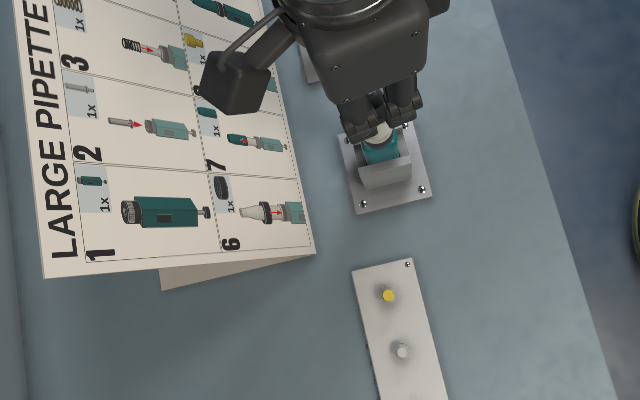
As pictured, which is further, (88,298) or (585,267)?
(585,267)

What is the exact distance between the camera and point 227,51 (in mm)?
232

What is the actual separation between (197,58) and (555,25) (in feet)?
3.912

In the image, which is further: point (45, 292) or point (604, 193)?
point (604, 193)

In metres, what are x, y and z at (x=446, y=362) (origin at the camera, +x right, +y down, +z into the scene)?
(0.136, 0.174, 0.563)

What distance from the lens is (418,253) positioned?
1.925 ft

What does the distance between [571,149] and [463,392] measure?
99.3 cm

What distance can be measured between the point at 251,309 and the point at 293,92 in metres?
0.265

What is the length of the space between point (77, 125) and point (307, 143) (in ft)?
0.905

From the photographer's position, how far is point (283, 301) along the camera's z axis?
60.3 centimetres

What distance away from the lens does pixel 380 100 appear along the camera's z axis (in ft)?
1.274

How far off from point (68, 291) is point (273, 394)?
0.287 m

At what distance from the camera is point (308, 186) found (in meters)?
0.621

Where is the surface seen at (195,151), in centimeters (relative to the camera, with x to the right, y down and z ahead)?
(-12.0, -4.7, 50.7)

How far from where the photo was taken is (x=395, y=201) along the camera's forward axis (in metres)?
0.595

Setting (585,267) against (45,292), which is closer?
(45,292)

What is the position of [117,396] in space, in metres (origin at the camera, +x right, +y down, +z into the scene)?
(-0.238, 0.231, 0.618)

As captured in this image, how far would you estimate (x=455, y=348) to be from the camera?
564 mm

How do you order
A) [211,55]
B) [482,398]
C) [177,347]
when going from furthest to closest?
[177,347] → [482,398] → [211,55]

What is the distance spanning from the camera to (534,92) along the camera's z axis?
138.9 centimetres

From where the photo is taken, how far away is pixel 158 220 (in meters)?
0.452

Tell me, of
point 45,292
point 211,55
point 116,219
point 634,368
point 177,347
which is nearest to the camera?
point 211,55

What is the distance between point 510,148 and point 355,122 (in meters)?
0.326
